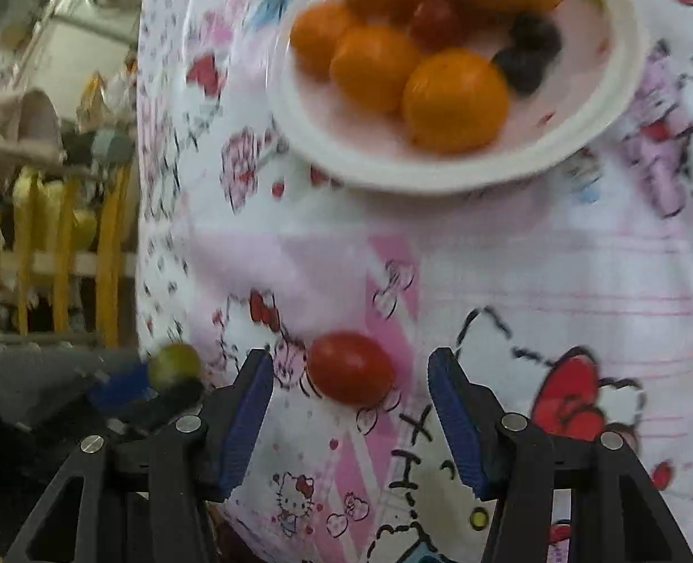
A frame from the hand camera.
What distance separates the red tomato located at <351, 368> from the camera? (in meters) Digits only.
0.139
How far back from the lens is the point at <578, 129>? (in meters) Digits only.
0.091
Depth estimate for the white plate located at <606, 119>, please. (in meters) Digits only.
0.083
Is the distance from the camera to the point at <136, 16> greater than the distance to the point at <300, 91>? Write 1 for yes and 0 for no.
1
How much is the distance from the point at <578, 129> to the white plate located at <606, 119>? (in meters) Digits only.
0.012
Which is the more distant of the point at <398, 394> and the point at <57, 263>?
point at <57, 263>
